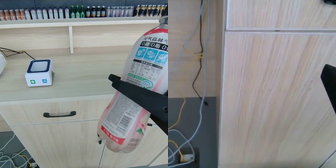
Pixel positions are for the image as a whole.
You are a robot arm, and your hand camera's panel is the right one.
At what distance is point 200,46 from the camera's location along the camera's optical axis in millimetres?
1000

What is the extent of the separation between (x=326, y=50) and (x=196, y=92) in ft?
3.058

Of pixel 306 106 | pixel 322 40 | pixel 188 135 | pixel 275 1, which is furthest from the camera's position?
pixel 188 135

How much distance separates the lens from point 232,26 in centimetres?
36.8

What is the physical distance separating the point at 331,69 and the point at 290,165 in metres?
0.766

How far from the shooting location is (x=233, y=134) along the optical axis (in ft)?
2.086

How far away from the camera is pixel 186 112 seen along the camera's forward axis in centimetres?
119.2

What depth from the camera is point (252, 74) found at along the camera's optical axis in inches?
18.06

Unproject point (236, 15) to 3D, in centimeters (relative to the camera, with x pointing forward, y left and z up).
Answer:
(35.5, 2.6, 10.9)

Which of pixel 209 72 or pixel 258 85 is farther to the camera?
pixel 209 72

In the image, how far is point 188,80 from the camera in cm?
115.4

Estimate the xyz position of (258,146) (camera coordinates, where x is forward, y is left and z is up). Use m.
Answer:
(0.699, -0.019, -0.200)

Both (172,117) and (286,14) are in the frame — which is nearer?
(286,14)

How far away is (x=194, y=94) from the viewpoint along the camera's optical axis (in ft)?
4.071

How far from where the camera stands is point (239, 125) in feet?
1.982

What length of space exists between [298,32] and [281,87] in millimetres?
142

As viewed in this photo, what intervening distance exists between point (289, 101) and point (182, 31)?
0.619m
